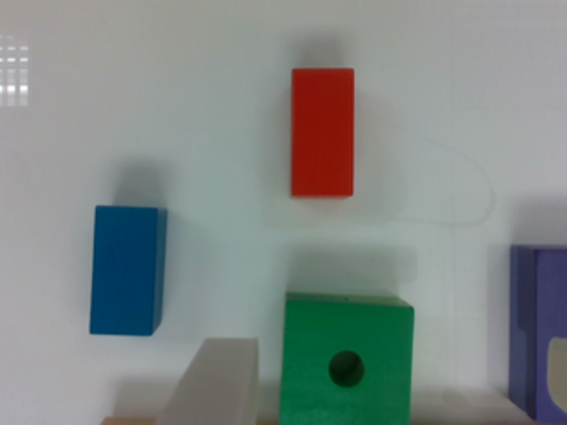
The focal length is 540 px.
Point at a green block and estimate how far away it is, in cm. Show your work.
Pixel: (348, 344)
Endpoints: (284, 358), (410, 363)
Size in the image = √((410 - 284)² + (363 - 358)²) = 126 px
True size ≈ 5.5 cm
Depth = focal length × true size / size in the image = 540 × 5.5 / 126 = 23.6 cm
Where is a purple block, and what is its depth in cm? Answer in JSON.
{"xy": [537, 273], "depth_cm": 24.6}
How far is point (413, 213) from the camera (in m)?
0.27
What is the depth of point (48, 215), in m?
0.27
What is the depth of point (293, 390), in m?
0.24
